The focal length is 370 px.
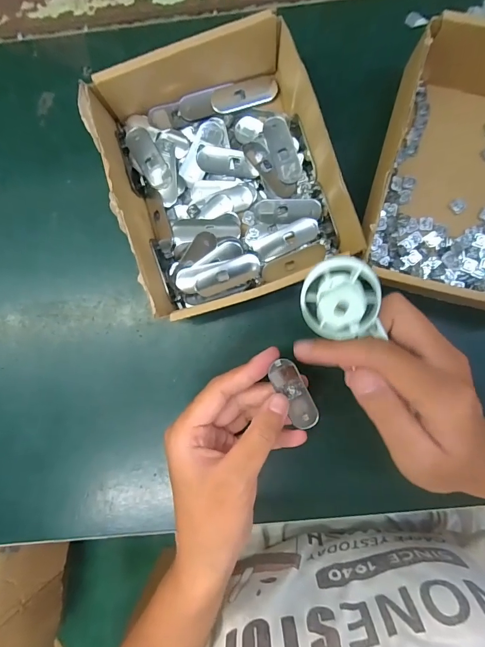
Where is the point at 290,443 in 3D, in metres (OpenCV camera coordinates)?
(0.031, 0.078, 0.242)

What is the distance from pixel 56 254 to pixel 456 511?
1.495 feet

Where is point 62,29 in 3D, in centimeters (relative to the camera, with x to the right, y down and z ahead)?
(-14.1, -22.9, 29.3)

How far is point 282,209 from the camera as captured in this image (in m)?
0.286

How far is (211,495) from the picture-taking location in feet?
0.709

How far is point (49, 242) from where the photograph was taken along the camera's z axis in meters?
0.301

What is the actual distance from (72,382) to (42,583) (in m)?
0.801

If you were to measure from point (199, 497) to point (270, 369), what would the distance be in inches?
3.43

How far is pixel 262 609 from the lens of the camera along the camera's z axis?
0.257m

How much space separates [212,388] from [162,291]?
0.267 feet

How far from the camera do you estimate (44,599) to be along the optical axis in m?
0.818

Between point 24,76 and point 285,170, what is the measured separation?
217mm

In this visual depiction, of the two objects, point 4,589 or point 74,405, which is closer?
point 74,405

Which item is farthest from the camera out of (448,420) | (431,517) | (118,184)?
(431,517)

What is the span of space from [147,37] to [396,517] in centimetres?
47.8

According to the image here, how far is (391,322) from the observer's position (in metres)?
0.202

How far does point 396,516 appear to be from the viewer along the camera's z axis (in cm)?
37.0

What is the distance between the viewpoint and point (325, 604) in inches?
9.88

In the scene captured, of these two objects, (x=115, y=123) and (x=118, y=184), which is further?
(x=115, y=123)

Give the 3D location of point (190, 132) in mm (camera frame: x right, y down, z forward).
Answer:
(-39, -144, 283)

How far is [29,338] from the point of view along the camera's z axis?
296mm

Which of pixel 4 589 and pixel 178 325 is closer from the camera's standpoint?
pixel 178 325

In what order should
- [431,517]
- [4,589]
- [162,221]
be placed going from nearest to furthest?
[162,221]
[431,517]
[4,589]
